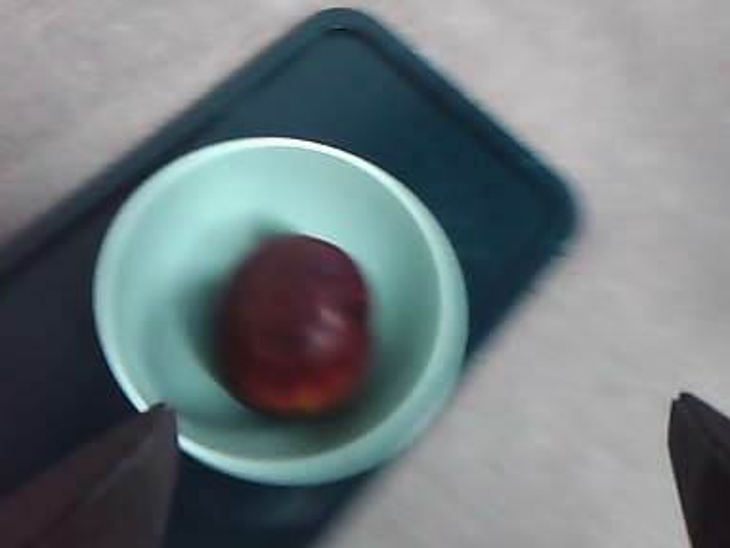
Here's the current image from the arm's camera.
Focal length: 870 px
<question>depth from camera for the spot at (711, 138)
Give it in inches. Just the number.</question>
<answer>17.1</answer>
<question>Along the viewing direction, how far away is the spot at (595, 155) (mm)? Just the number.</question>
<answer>418</answer>
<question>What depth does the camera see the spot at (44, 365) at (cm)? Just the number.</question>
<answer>33.5</answer>
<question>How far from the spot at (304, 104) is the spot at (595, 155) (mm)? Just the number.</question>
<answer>144</answer>
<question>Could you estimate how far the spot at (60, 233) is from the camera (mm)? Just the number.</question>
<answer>356</answer>
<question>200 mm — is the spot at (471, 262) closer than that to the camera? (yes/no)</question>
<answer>no</answer>
